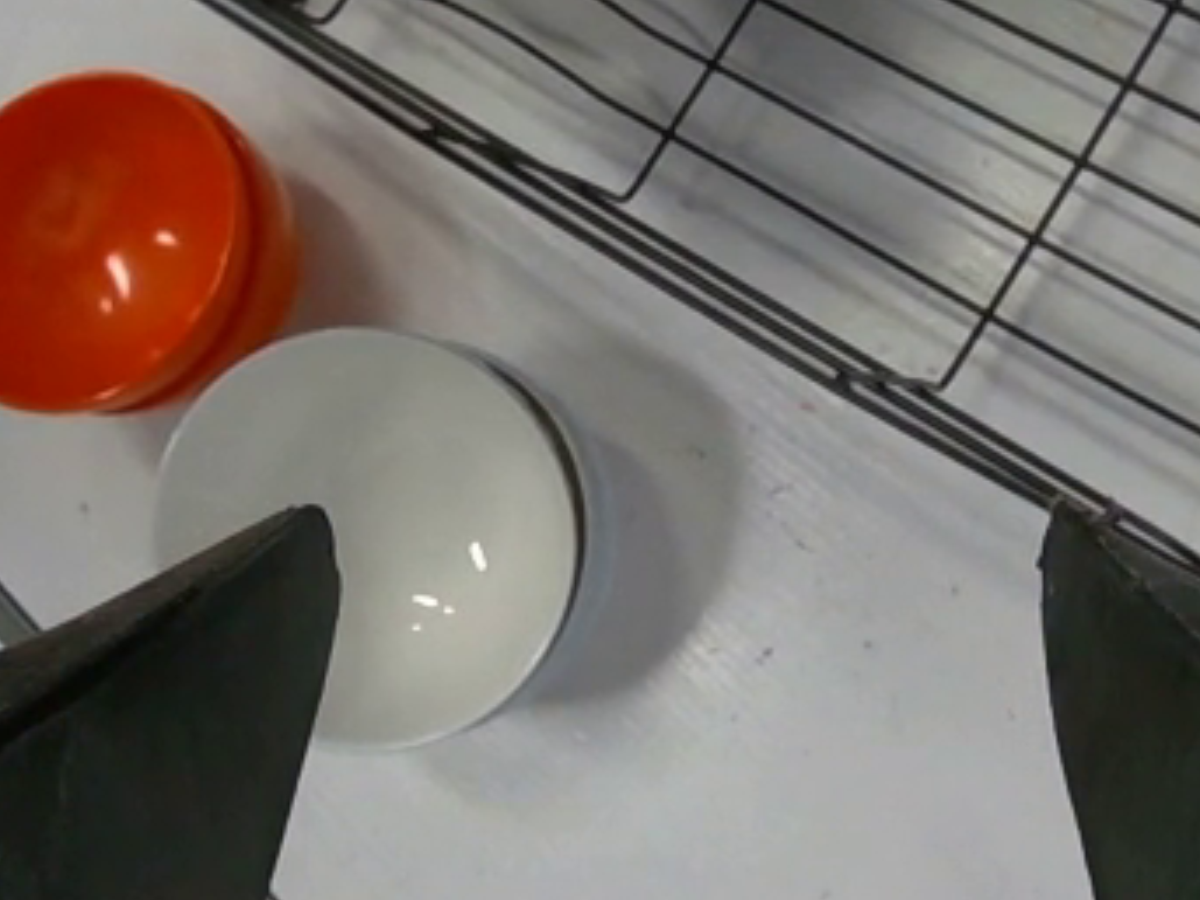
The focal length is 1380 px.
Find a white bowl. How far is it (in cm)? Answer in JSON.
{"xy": [435, 467], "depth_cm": 43.6}
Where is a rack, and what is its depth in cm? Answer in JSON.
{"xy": [1180, 40], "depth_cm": 41.5}
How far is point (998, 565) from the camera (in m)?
0.415
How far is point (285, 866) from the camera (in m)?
0.474
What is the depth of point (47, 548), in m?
0.516
